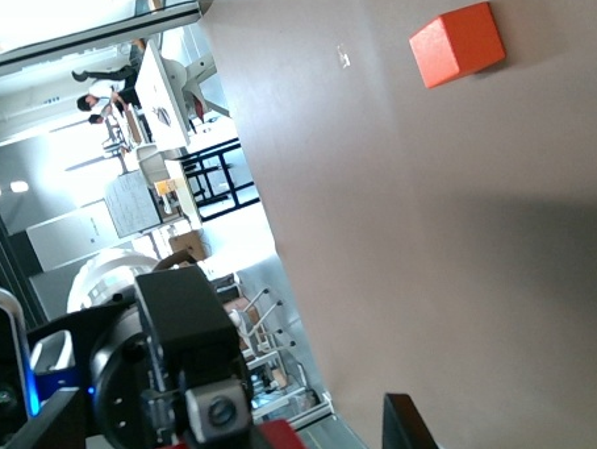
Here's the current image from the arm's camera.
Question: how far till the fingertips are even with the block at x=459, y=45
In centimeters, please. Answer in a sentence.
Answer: The fingertips would come level with the block at x=459, y=45 after a forward move of 26.2 cm.

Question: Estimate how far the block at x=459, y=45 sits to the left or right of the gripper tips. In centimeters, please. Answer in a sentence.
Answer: The side offset from the fingertips to the block at x=459, y=45 works out to 16.3 cm right.

